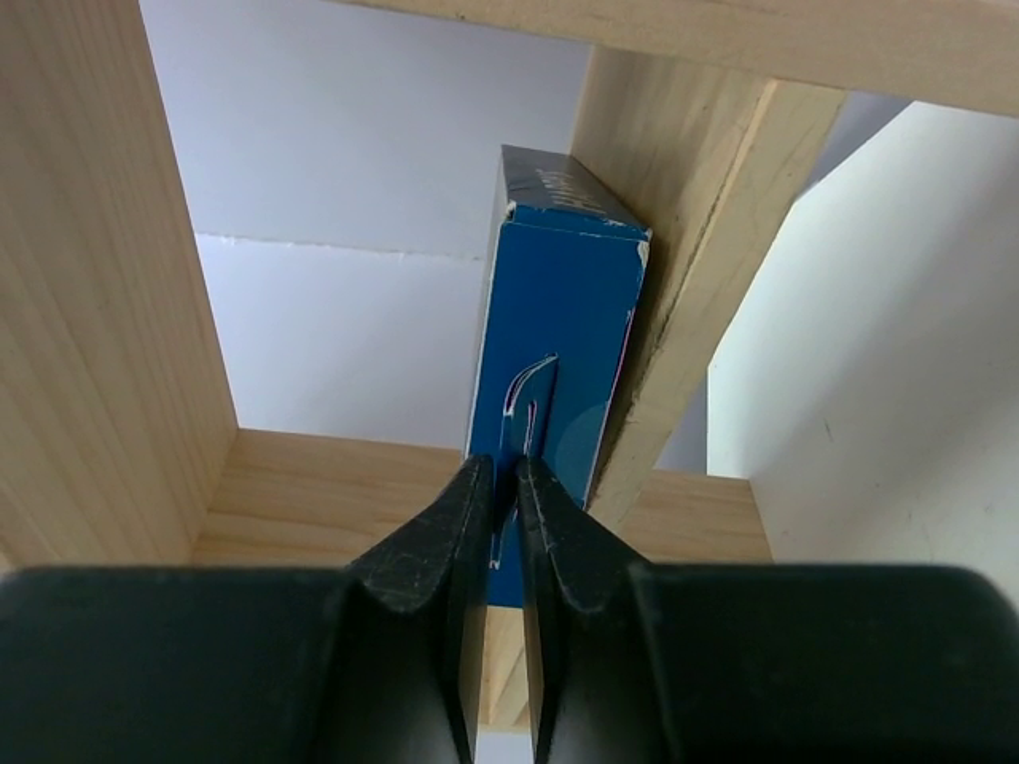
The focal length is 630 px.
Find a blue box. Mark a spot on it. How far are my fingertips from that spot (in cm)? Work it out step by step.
Where the fingertips would meet: pixel (494, 459), depth ~ 14.9 cm
Blue box: pixel (567, 250), depth ~ 12.9 cm
Forward = object depth - fingertip depth = 12.9 - 14.9 = -2.0 cm
Right of the fingertips ~ 1.5 cm
Down from the fingertips ~ -4.5 cm
Straight-line distance = sqrt(forward**2 + right**2 + down**2) = sqrt((-2.0)**2 + 1.5**2 + (-4.5)**2) = 5.1 cm
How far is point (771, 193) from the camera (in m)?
0.12
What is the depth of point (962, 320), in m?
0.32
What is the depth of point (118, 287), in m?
0.28
